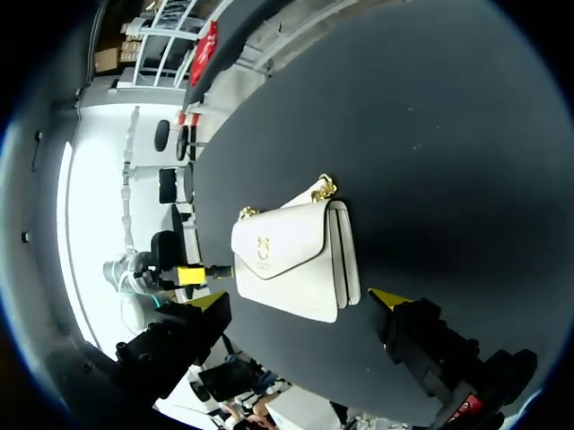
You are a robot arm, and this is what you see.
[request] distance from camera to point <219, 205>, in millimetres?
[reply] 482 millimetres
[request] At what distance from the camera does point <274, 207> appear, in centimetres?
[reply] 31.9 centimetres
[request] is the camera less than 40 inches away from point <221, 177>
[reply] Yes
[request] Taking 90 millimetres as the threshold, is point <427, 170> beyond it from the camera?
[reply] Yes
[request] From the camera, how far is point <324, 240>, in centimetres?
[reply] 18.0 centimetres
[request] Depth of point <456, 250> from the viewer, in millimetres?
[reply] 136 millimetres
